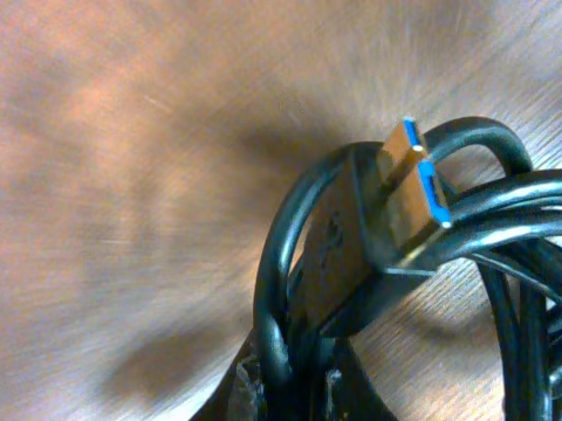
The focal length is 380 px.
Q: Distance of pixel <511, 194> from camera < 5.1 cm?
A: No
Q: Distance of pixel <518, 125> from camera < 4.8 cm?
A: No
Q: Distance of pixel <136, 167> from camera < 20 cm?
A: Yes
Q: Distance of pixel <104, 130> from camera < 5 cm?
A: No
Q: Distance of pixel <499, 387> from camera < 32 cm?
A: Yes
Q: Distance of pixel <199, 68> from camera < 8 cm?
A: No
